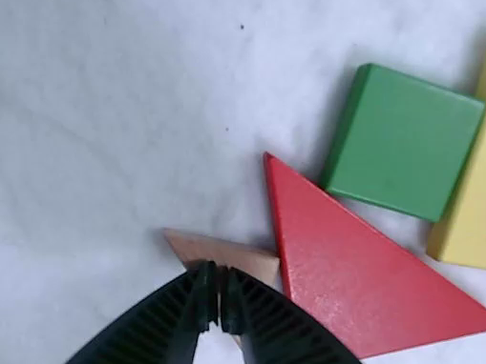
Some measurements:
Hey, how wide's the green square at pixel (x=401, y=140)? (Unit: millimeters) Reply in plain English.
Approximately 35 mm.

Give the depth of the green square at pixel (x=401, y=140) relative to the camera. (Unit: millimeters) Reply in plain English.
Somewhere near 114 mm.

If I drew a straight line from the red triangle at pixel (x=353, y=263) to the green square at pixel (x=401, y=140), how long would it be? (Unit: millimeters) Reply in plain English.
About 37 mm, straight-line.

